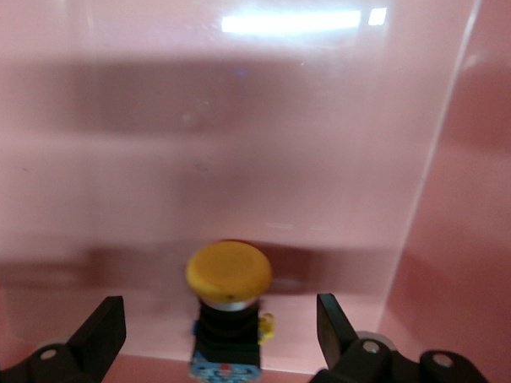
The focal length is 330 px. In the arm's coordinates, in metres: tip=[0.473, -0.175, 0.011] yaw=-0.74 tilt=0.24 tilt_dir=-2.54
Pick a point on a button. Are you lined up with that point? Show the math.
Button: at (227, 274)
Going straight down, the gripper lands at: (221, 300)
Error right in the image ≈ 0.004 m
Error up in the image ≈ 0.020 m
Image right, in the arm's axes = (cos(yaw), sin(yaw)) = (cos(-0.74), sin(-0.74)) = (0.738, -0.674)
Image up, in the arm's axes = (-sin(yaw), cos(yaw)) = (0.674, 0.738)
Move = error right × image right + error up × image up = 0.004 × (0.738, -0.674) + 0.020 × (0.674, 0.738) = (0.016, 0.012) m
Target = tip + move = (0.473, -0.175) + (0.016, 0.012) = (0.489, -0.163) m
Length of the move = √(0.016² + 0.012²) = 0.02000 m
Lined up (within 0.02 m)? 0.02000 ≥ 0.02, so no
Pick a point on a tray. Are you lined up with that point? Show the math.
Tray: at (225, 131)
Going straight down, the gripper lands at: (221, 300)
Error right in the image ≈ 0.002 m
Error up in the image ≈ 0.083 m
Image right, in the arm's axes = (cos(yaw), sin(yaw)) = (cos(-0.74), sin(-0.74)) = (0.738, -0.674)
Image up, in the arm's axes = (-sin(yaw), cos(yaw)) = (0.674, 0.738)
Move = error right × image right + error up × image up = 0.002 × (0.738, -0.674) + 0.083 × (0.674, 0.738) = (0.057, 0.060) m
Target = tip + move = (0.473, -0.175) + (0.057, 0.060) = (0.530, -0.115) m
Length of the move = √(0.057² + 0.060²) = 0.083 m
Lined up (within 0.02 m)? 0.083 ≥ 0.02, so no
